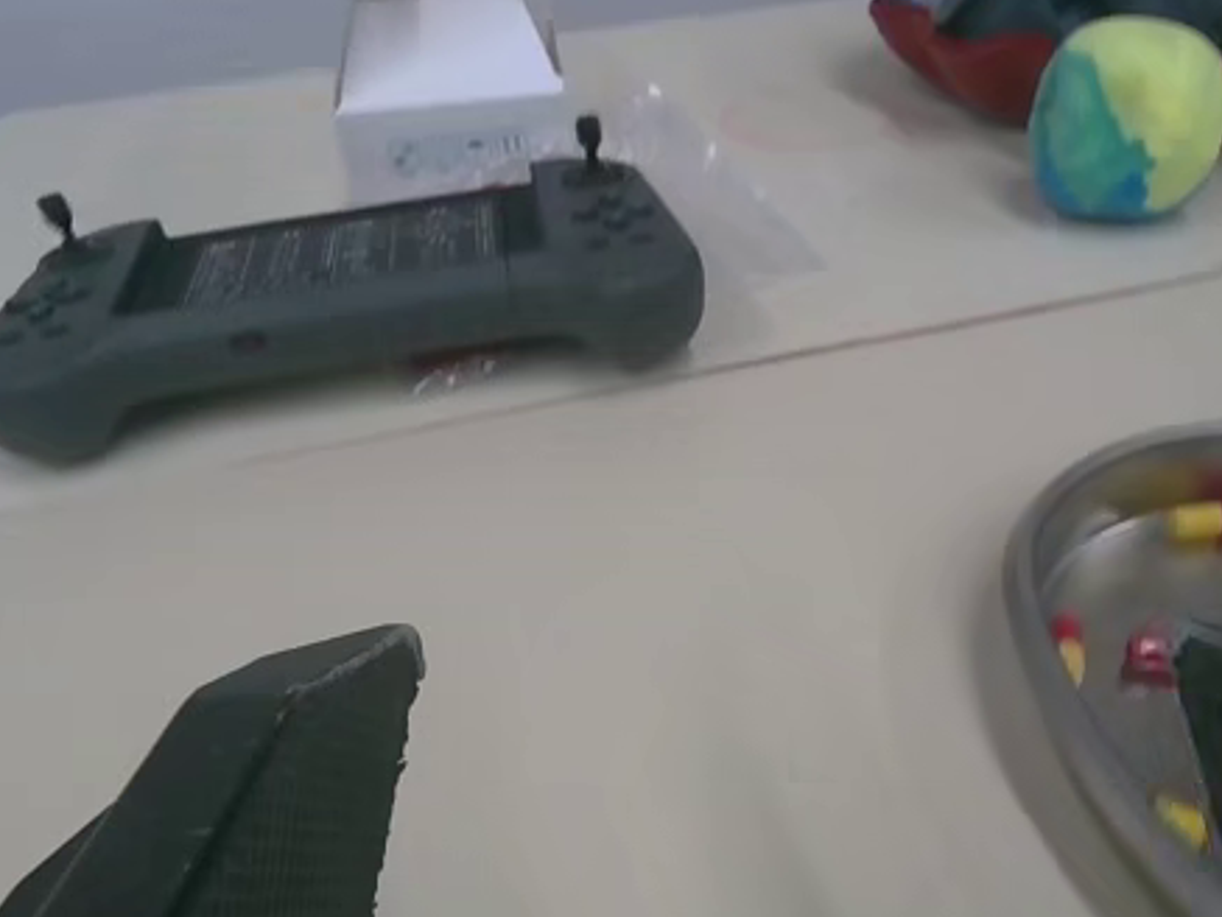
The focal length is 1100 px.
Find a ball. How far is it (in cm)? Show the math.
Position in the image: (1136, 90)
Endpoints: (1129, 18), (1129, 219)
Size in pixels = 219 − 18 = 201 px
Real size ≈ 6.7 cm
Depth = focal length × real size ÷ size in pixels = 1100 × 6.7 ÷ 201 = 36.7 cm
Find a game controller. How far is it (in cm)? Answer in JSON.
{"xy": [130, 320], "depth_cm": 31.3}
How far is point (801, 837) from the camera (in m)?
0.202
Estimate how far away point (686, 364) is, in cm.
34.5
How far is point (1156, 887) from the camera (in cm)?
18.9
